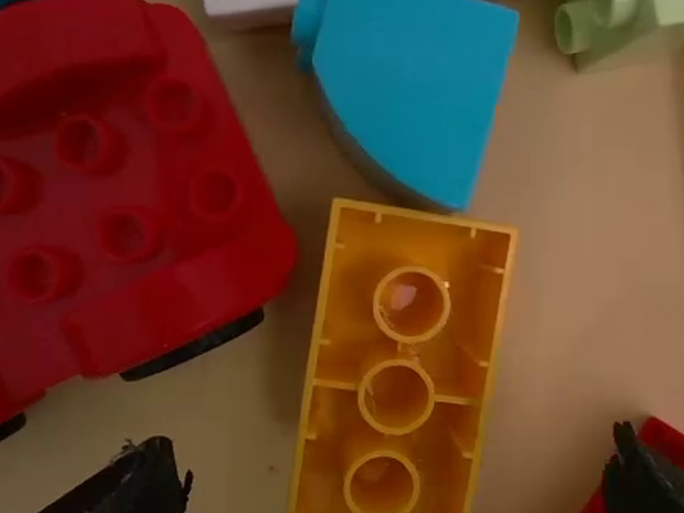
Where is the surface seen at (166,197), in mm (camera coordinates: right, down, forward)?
(-29, -10, 100)

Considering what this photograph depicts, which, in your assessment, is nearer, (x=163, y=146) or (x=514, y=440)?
(x=163, y=146)

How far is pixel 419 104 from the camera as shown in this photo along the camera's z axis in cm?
9.4

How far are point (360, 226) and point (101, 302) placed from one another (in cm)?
4.5

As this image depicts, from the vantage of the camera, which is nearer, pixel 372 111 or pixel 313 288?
pixel 372 111

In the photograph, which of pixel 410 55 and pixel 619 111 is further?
pixel 619 111

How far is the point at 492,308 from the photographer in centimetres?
10.2

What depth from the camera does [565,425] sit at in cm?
12.8

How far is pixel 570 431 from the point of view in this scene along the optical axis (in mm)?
128

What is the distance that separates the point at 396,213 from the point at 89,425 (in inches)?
3.12

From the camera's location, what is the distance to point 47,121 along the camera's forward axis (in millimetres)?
101

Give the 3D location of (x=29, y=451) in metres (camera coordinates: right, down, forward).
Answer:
(-0.065, 0.041, 0.128)

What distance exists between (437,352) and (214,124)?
5.7 cm

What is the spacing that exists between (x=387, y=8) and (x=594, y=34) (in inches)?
1.72

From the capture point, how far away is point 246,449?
5.04 inches

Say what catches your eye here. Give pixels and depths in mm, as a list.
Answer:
- orange-yellow brick (396, 396): 109 mm
- blue curved brick (419, 75): 94 mm

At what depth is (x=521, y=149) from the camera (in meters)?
0.124

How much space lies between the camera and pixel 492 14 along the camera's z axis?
92mm
